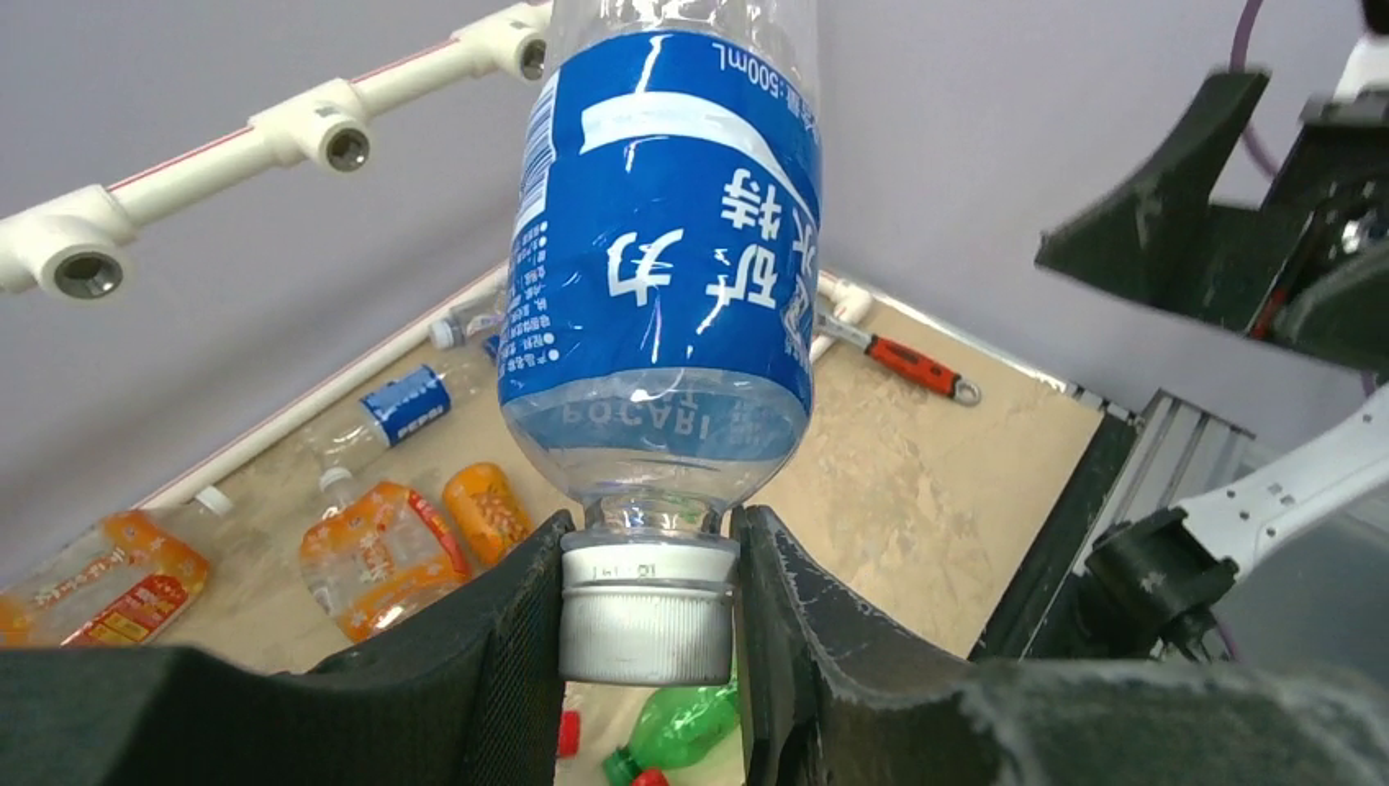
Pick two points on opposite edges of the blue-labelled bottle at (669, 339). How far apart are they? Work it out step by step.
Physical span ≈ 5.8 cm
Edges: (501, 332), (809, 346)
Span in pixels = sqrt((809 - 501)^2 + (346 - 332)^2) = 308 px
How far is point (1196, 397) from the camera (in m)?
0.75
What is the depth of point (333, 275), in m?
0.74
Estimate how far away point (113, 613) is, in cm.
57.7
